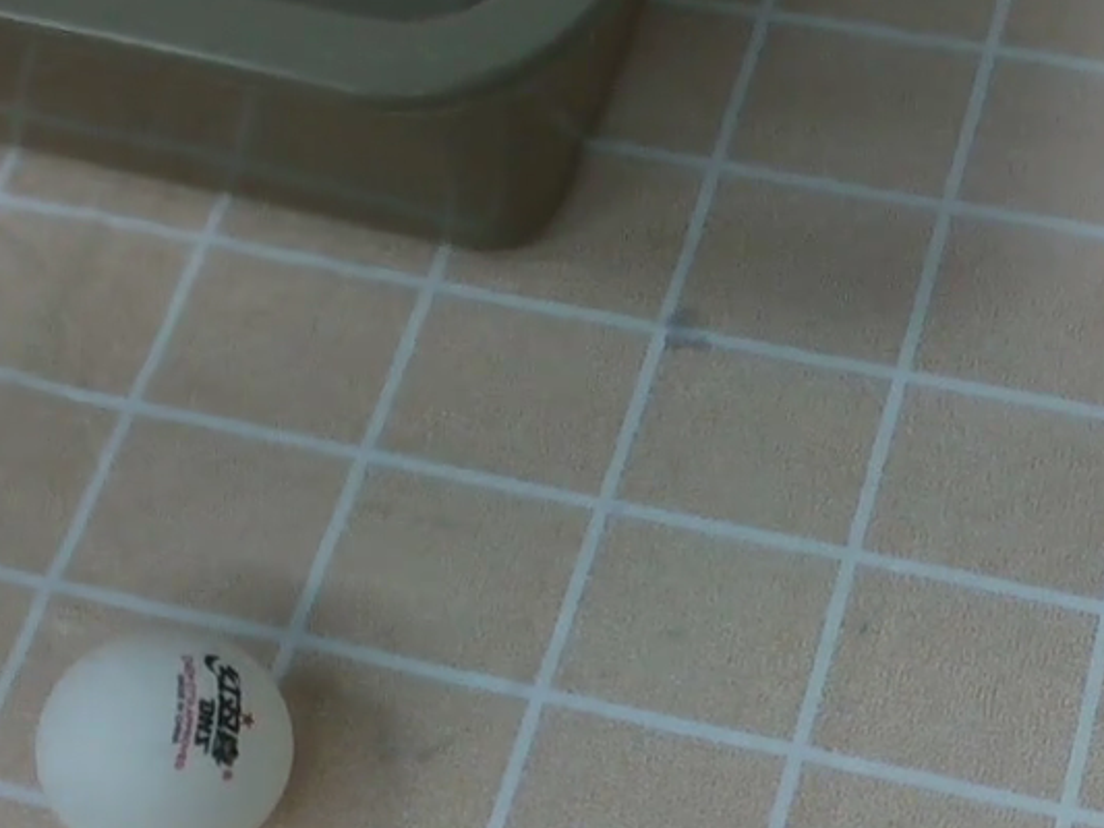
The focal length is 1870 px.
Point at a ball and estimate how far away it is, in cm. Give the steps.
Pixel: (168, 723)
Opposite edges: (36, 749), (293, 749)
Span in pixels = 293 − 36 = 257 px
Actual span ≈ 3.9 cm
Distance = focal length × actual span ÷ span in pixels = 1870 × 3.9 ÷ 257 = 28.4 cm
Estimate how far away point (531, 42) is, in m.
0.279
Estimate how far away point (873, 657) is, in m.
0.333
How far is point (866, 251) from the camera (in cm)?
36.7
